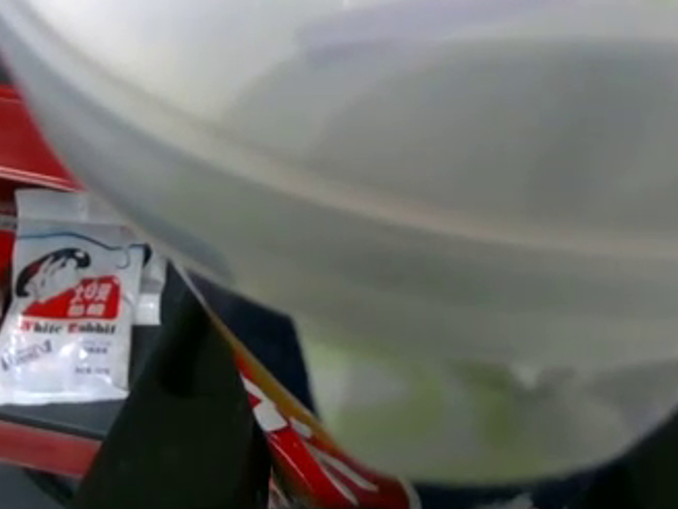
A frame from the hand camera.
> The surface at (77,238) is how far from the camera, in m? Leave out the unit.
0.667
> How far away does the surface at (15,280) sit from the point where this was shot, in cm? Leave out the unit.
64.4
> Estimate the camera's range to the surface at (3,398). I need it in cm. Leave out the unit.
61.7
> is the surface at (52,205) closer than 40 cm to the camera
No
